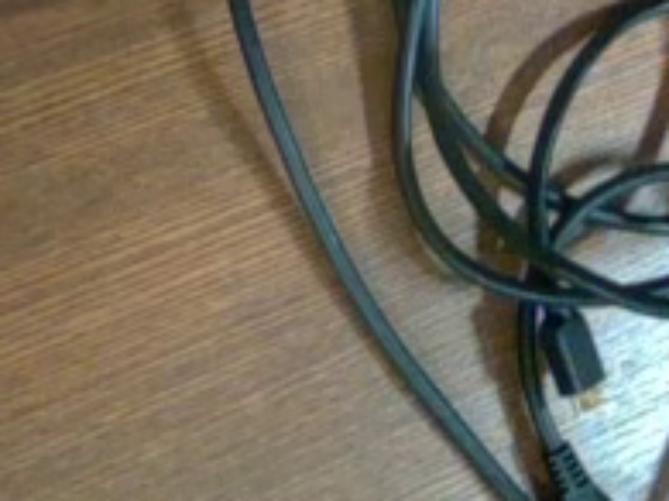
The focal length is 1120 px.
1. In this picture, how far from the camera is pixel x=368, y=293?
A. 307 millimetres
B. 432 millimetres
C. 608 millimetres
A
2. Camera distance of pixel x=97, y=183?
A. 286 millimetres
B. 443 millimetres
A
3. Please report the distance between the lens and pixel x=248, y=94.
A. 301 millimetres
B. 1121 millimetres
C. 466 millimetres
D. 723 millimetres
A
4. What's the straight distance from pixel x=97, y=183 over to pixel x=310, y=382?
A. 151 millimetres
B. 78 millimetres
B
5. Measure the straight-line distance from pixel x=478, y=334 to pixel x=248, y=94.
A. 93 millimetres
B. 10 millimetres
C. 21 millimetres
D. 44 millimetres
A
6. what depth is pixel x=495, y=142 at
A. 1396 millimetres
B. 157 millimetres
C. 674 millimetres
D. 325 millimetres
D
